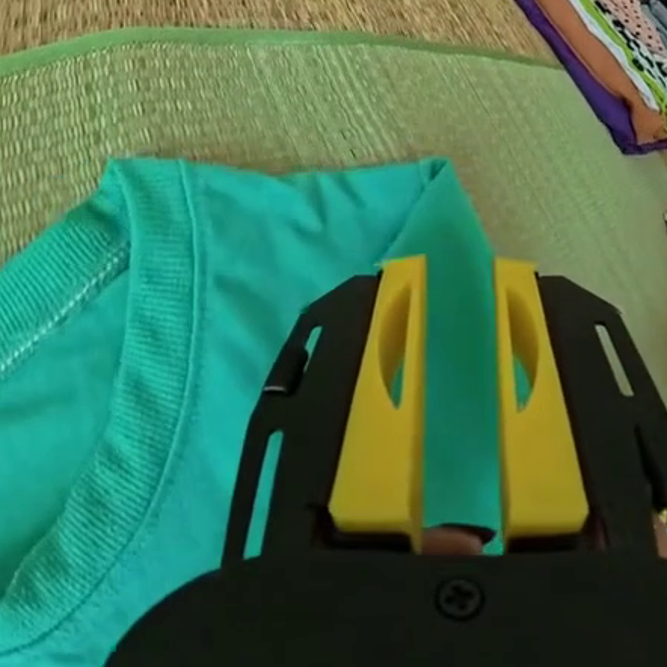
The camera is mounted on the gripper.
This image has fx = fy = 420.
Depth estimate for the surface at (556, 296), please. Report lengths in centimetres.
9.4
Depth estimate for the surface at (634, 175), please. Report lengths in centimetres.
61.5
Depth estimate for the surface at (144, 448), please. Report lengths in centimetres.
19.4
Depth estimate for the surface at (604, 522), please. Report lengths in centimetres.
5.5
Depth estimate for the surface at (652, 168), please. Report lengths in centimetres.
69.1
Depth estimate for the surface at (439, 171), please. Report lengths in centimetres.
31.7
